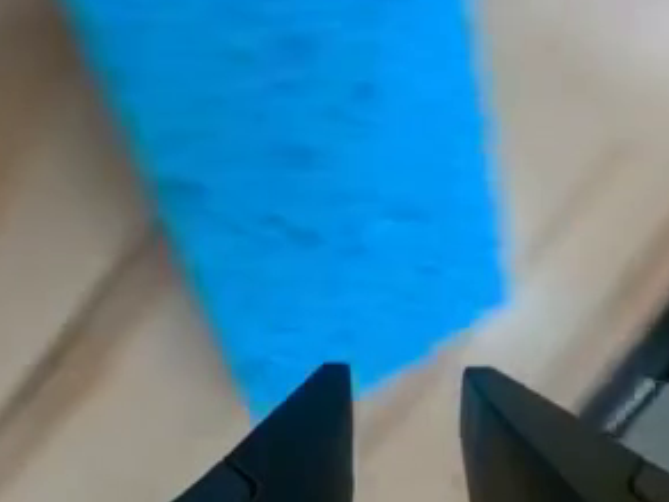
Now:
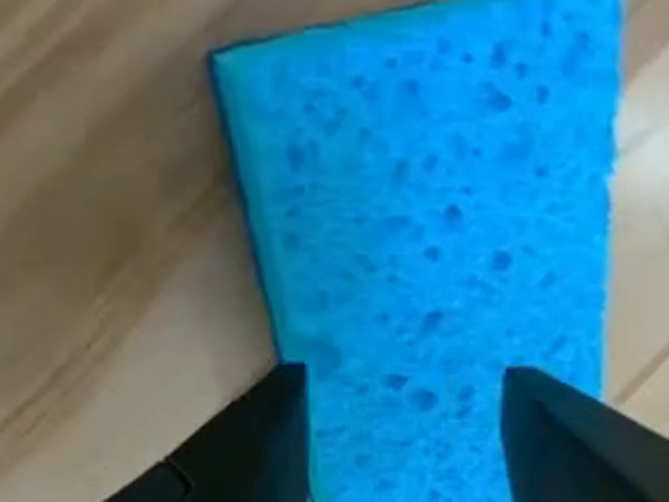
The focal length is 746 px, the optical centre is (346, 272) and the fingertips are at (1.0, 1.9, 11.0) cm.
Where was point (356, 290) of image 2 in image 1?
[212, 131]
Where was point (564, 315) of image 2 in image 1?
[451, 148]
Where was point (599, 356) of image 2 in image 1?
[503, 191]
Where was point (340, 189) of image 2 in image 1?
[177, 32]
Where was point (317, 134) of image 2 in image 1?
out of view
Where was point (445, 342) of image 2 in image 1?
[325, 180]
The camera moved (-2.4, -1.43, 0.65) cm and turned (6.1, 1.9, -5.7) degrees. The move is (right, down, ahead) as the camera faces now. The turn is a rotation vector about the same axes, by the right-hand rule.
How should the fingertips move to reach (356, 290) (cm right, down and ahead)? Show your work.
In image 1: (212, 131)
Lens distortion: small
Corrected for the turn = (212, 131) rotated by (-6.1, -1.9, 5.7) degrees = (199, 198)
Parallax in x = 199 - 356 = -157 px
Pixels from centre = 199 - 346 = -147 px
Depth = (focal length * move right - pixels from centre * move ahead) / parallax = (746 * (-2.4) - (-147) * 0.65) / (-157) = (-1790.4 - (-95.55)) / (-157) = -1694.85 / (-157) = 10.8 cm
Right of the camera = (x - centre x) * depth / focal length = (356 - 346) * 10.8 / 746 = 0.1 cm
Down from the camera = (y - centre y) * depth / focal length = (290 - 272) * 10.8 / 746 = 0.3 cm
Offset = (right, down, depth) - fingertips = (0.1, 0.3, 10.8) - (1.0, 1.9, 11.0) = (-0.9, -1.6, -0.2) cm
Would closing now pinch that exact spot? maybe
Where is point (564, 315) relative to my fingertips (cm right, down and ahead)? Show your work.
In image 1: (451, 148)
Lens distortion: small
Corrected for the turn = (451, 148) rotated by (-6.1, -1.9, 5.7) degrees = (433, 238)
Parallax in x = 433 - 564 = -131 px
Pixels from centre = 433 - 346 = 87 px
Depth = (focal length * move right - pixels from centre * move ahead) / parallax = (746 * (-2.4) - 87 * 0.65) / (-131) = (-1790.4 - 56.55) / (-131) = -1846.95 / (-131) = 14.1 cm
Right of the camera = (x - centre x) * depth / focal length = (564 - 346) * 14.1 / 746 = 4.1 cm
Down from the camera = (y - centre y) * depth / focal length = (315 - 272) * 14.1 / 746 = 0.8 cm
Offset = (right, down, depth) - fingertips = (4.1, 0.8, 14.1) - (1.0, 1.9, 11.0) = (3.1, -1.1, 3.1) cm
Would closing now pinch that exact spot? no
